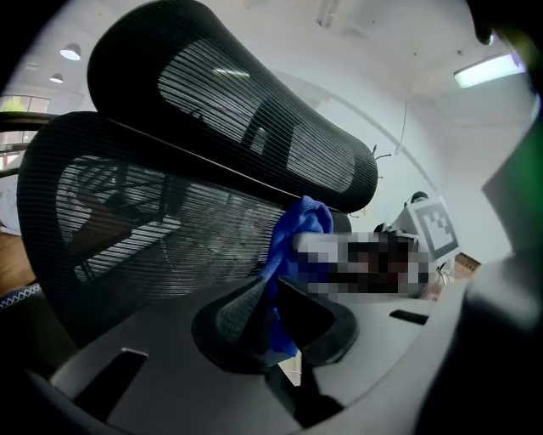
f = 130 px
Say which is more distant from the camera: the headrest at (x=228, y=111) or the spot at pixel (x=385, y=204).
spot at pixel (x=385, y=204)
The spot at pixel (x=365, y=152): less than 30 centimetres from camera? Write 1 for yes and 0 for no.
1
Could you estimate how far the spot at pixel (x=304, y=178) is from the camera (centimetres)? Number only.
15.9
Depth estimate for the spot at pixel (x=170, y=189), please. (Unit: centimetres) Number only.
9.5
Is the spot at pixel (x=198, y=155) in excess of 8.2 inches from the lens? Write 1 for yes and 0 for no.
0
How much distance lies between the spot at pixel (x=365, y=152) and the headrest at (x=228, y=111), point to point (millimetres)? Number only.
221
